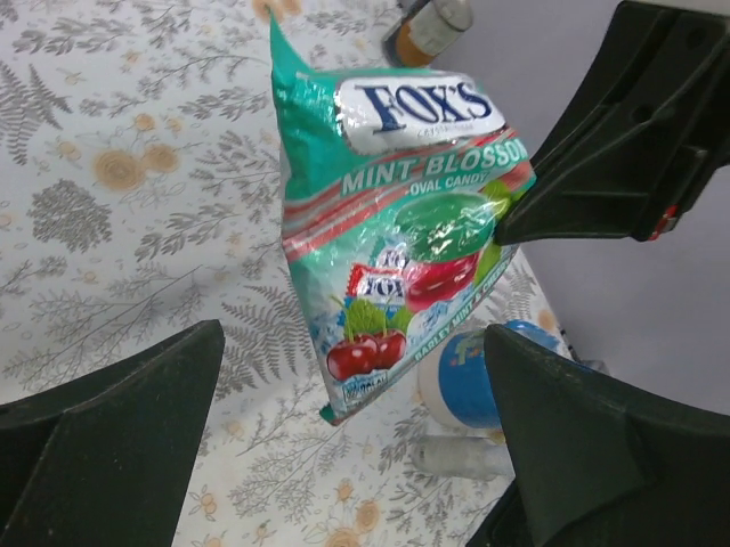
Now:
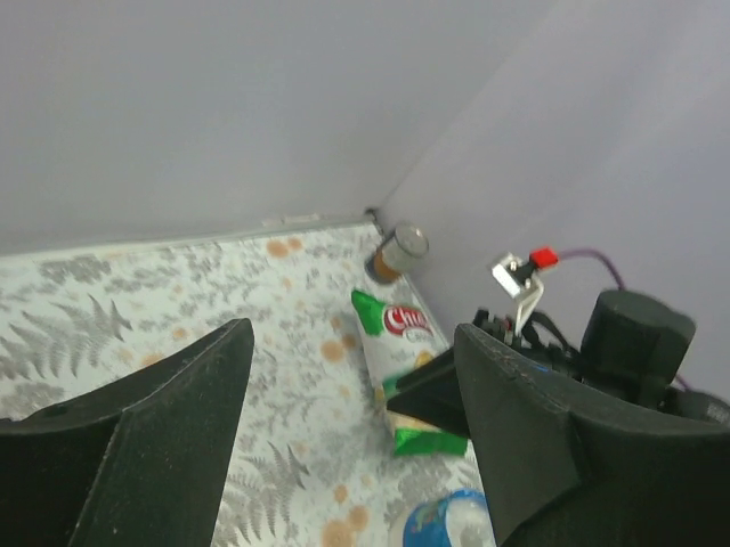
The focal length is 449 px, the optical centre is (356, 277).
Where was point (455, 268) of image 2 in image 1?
[497, 55]
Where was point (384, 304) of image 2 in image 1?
hidden
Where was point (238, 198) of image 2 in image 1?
out of view
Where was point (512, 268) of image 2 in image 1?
moved
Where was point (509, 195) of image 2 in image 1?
out of view
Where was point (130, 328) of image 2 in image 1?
[68, 111]
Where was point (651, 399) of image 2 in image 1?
moved
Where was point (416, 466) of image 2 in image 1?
hidden
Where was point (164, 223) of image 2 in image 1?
out of view
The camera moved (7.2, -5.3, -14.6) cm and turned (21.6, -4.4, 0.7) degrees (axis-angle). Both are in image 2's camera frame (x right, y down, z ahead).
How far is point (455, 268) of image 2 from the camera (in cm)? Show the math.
Same point in image 1: (497, 55)
Lens distortion: small
Without the rotation = (497, 55) rotated by (-21.6, 4.4, -0.7) degrees = (518, 235)
Disparity in x = 518 − 455 = 63 px
Pixels from centre = 518 − 356 = 162 px
Depth = (focal length × move right − pixels from centre × move ahead) ÷ disparity = (449 × 7.2 − 162 × (-14.6)) ÷ 63 = (3232.8 − (-2365.2)) ÷ 63 = 5598 ÷ 63 = 88.9 cm
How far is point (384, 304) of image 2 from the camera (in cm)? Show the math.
Same point in image 1: hidden, so can't triangulate
Depth ≈ 71.8 cm
